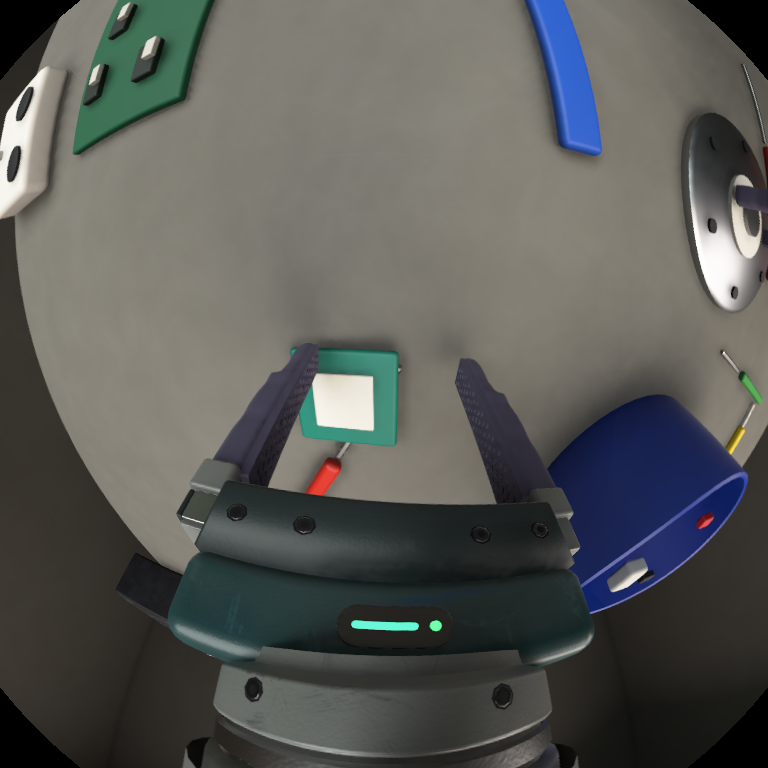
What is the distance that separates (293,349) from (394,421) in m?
0.08

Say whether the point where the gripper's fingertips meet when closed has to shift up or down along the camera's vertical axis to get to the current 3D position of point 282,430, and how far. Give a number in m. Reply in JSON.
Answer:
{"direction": "down", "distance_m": 0.029}

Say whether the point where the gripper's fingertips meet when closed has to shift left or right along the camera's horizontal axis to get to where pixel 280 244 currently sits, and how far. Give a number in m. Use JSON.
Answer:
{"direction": "left", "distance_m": 0.063}

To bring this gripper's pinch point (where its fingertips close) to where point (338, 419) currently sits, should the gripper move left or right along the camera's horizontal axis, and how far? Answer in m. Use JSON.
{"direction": "left", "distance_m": 0.033}

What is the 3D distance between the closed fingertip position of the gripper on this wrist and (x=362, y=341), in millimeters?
25

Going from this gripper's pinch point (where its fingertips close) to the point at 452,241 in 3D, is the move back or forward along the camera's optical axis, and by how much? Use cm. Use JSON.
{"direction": "back", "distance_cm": 1.9}

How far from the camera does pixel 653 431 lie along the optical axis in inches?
6.17

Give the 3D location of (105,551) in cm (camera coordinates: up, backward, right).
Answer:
(-110.8, -109.0, -184.2)

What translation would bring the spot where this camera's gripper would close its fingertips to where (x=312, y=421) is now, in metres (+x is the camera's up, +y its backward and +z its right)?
(-0.038, -0.033, -0.053)

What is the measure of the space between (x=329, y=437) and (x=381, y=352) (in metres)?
0.07

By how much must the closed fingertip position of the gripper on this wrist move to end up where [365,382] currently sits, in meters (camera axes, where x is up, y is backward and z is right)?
(-0.011, -0.011, -0.014)

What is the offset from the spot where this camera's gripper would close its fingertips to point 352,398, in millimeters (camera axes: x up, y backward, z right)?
(-21, -17, -22)

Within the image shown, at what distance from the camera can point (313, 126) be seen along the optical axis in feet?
0.38

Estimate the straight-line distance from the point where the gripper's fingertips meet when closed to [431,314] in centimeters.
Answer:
3.9

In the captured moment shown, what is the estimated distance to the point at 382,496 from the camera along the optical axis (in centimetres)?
25.2

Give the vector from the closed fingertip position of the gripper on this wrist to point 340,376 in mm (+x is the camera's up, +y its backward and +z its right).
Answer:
(-7, -12, -29)

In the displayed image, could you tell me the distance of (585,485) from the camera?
179 millimetres

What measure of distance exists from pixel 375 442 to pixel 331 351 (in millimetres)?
70

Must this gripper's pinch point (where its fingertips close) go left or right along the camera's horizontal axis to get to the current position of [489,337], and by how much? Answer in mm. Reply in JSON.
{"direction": "right", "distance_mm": 63}

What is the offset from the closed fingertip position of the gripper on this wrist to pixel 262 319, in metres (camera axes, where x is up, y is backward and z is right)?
(0.030, -0.008, -0.081)
